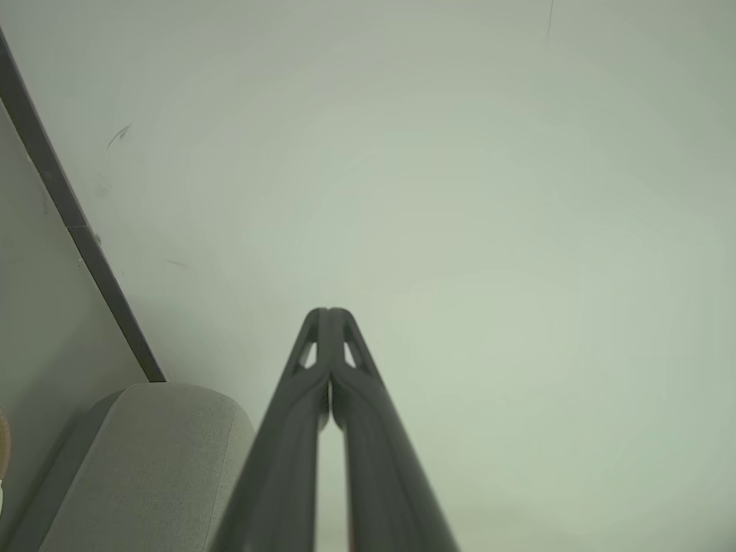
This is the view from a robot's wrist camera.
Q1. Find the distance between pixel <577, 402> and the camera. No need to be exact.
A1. Roughly 1.05 metres

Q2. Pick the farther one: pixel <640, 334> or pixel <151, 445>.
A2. Pixel <640, 334>

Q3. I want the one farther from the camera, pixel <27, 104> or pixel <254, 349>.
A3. Pixel <254, 349>

